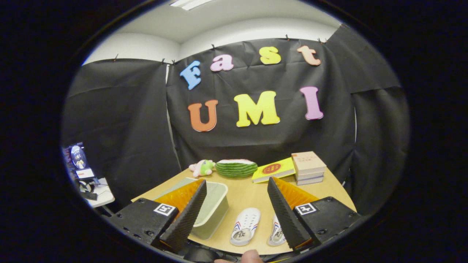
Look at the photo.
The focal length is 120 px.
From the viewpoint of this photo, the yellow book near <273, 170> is 26.1 in away.
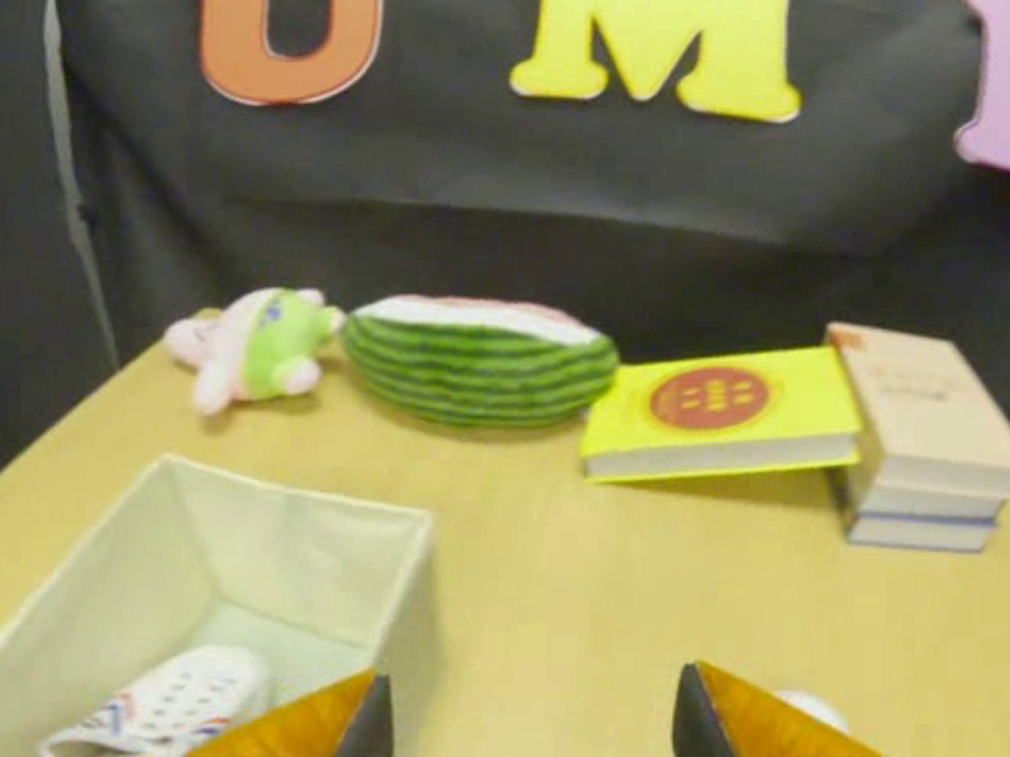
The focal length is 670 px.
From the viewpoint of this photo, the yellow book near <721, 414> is 24.9 in away.
